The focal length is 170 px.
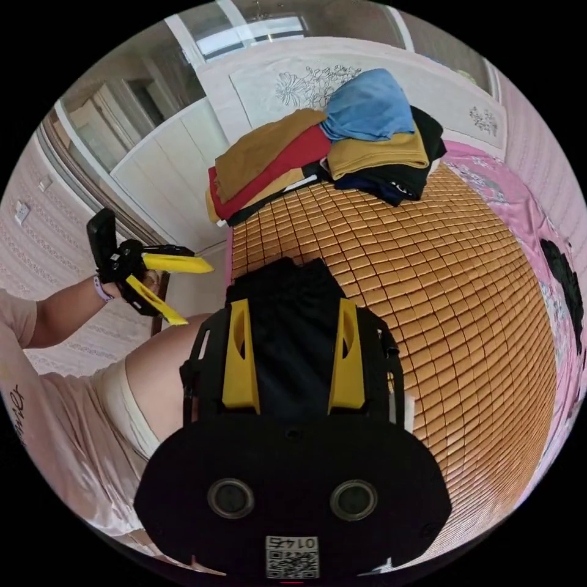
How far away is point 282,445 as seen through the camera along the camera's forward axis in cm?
4.1
